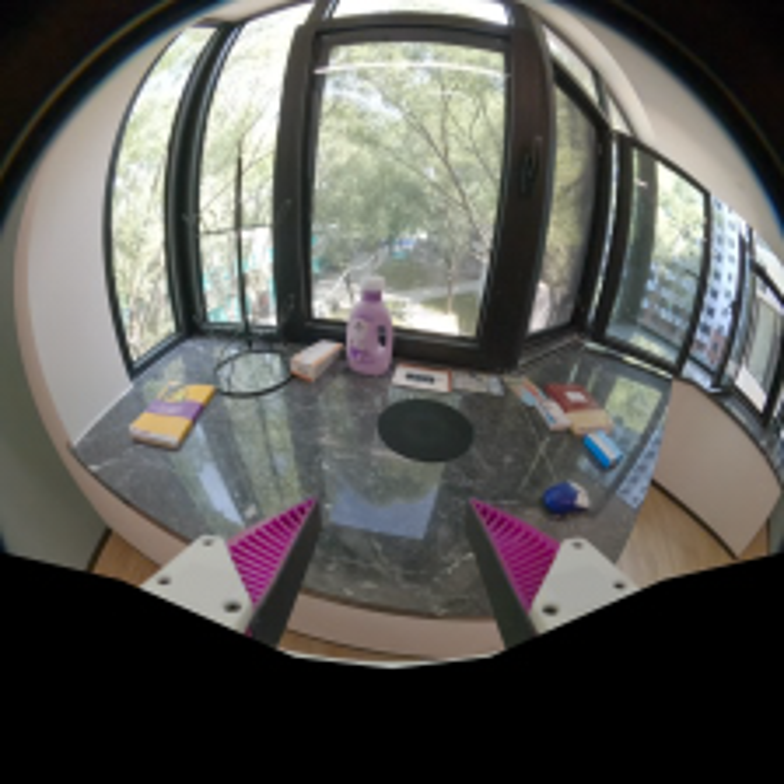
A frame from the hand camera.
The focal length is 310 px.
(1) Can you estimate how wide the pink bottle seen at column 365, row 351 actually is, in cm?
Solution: roughly 11.3 centimeters
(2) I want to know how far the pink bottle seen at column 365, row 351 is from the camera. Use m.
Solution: roughly 0.829 meters
